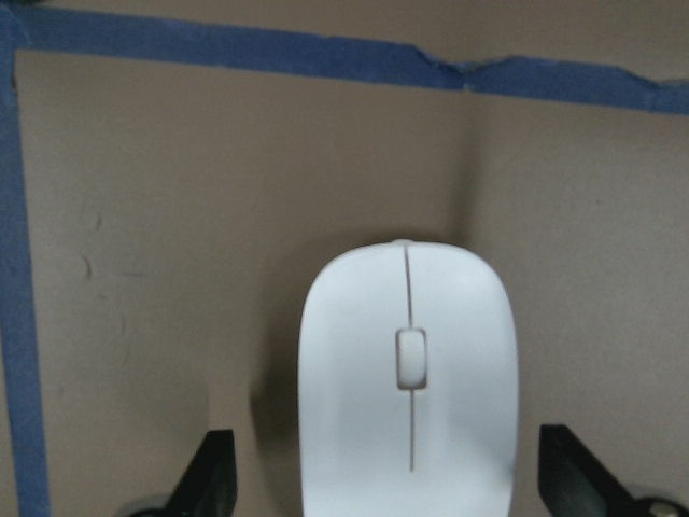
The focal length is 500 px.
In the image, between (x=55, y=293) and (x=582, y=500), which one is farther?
(x=55, y=293)

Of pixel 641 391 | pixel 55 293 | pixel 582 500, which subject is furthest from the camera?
pixel 641 391

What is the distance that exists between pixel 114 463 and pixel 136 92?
11.1 centimetres

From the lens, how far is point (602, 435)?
0.165 m

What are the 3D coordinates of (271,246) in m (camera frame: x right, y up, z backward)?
(-0.021, 0.004, -0.139)

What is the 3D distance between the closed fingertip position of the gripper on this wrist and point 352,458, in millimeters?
30

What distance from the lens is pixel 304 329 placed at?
0.428 feet

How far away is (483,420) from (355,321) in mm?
44

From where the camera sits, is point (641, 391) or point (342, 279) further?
point (641, 391)

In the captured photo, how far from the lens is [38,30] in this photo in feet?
0.397

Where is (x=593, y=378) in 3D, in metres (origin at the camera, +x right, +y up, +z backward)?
(0.079, -0.038, -0.159)

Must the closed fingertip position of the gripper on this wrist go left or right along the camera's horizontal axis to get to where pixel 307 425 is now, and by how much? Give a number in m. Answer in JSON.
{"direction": "left", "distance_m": 0.022}

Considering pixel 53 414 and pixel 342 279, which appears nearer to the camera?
pixel 342 279

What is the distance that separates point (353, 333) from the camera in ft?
0.418

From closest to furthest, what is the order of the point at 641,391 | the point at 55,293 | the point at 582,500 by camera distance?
1. the point at 582,500
2. the point at 55,293
3. the point at 641,391

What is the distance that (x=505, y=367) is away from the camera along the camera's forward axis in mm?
132

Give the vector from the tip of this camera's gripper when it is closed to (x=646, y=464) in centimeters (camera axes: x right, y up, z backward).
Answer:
(9.0, -1.2, -0.9)

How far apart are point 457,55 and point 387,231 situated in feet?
0.163

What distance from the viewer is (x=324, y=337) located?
12.8cm

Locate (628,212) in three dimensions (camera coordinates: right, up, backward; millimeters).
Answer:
(82, 14, -145)

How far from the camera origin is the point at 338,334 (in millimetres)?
128

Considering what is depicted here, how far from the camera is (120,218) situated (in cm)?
13.5

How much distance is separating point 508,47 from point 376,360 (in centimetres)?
8.9

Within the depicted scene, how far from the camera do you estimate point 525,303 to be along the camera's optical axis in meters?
0.150

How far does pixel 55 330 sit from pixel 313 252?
7.7 cm
